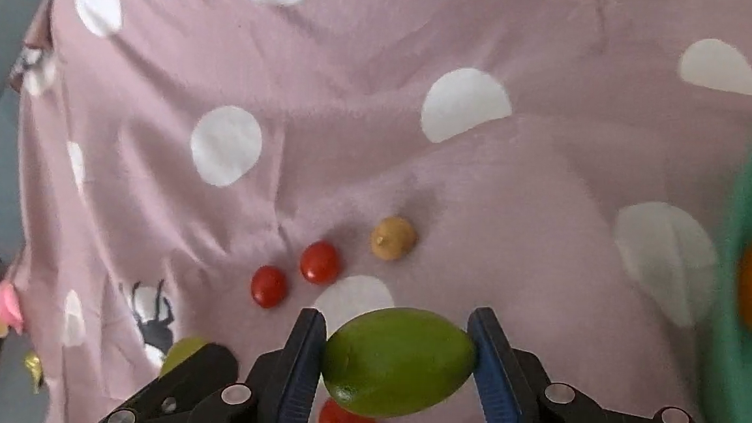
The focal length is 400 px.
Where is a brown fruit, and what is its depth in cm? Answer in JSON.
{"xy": [394, 236], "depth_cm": 24.1}
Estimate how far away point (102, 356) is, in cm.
30.0
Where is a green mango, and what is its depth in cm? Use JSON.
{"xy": [391, 363], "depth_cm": 9.9}
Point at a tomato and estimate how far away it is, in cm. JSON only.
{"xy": [321, 266], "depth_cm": 25.6}
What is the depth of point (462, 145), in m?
0.25
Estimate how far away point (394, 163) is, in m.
0.27
